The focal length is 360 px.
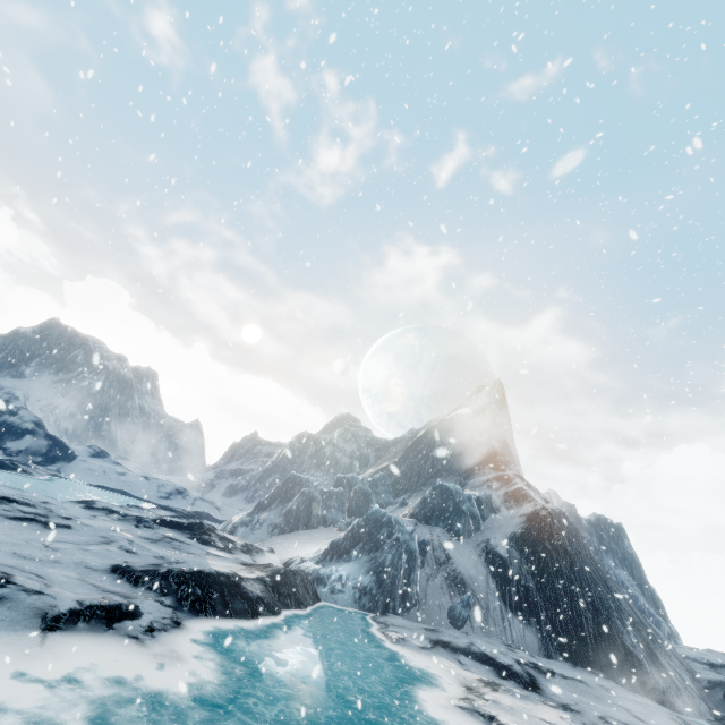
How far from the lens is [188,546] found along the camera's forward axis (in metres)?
20.6

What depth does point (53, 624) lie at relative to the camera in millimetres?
7891

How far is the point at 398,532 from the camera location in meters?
27.0

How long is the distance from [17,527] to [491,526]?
104 feet

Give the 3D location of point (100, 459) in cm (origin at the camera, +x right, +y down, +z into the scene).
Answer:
(-3834, 1416, 5300)

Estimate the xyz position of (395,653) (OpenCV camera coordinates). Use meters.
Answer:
(1.37, 11.95, 14.91)

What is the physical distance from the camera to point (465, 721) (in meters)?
10.2

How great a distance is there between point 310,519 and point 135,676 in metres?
29.6

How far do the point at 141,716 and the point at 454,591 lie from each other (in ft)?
74.2

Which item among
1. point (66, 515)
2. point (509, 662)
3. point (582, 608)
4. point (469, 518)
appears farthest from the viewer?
point (469, 518)

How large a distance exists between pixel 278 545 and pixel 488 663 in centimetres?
1942

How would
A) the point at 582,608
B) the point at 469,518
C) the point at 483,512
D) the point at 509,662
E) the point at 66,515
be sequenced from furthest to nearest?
the point at 483,512 → the point at 469,518 → the point at 582,608 → the point at 66,515 → the point at 509,662

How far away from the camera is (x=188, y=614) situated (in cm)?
1115

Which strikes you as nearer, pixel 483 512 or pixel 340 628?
pixel 340 628

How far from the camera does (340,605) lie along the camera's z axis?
1998cm

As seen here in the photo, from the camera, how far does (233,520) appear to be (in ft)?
109

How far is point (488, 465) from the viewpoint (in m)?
44.9

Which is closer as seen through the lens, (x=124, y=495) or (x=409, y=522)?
(x=409, y=522)

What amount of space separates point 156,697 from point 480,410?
56664 mm

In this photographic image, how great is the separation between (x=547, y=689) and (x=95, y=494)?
40.9m

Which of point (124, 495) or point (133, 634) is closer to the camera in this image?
point (133, 634)

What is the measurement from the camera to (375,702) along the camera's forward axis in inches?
396

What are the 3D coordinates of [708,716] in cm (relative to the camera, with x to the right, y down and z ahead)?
(2070, 2118, 2169)
